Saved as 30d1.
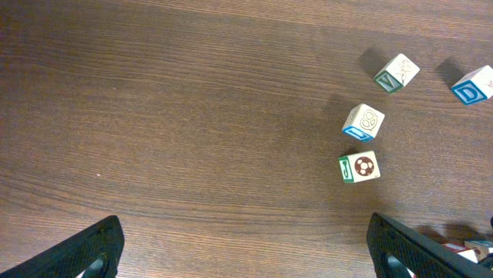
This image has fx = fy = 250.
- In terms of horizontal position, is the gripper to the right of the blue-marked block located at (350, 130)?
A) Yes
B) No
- B)
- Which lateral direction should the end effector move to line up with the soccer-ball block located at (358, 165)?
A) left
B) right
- B)
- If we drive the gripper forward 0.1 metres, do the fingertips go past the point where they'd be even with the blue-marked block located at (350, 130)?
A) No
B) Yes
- A)
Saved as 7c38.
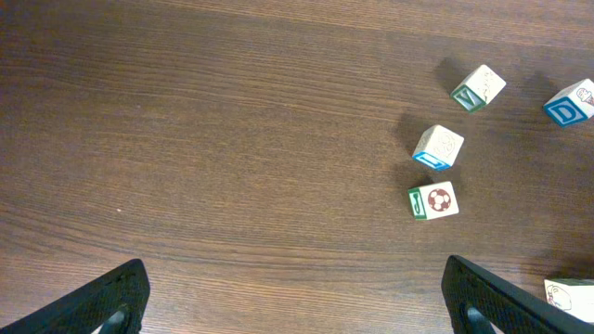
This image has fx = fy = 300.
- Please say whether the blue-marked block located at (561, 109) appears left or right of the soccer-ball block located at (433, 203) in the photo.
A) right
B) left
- A)
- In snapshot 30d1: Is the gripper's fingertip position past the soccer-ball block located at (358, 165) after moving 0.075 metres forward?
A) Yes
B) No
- B)
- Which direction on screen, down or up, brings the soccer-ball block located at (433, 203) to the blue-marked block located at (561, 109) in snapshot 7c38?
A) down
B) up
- B)
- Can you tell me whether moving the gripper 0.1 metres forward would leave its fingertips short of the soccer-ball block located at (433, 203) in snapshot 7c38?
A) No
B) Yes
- B)
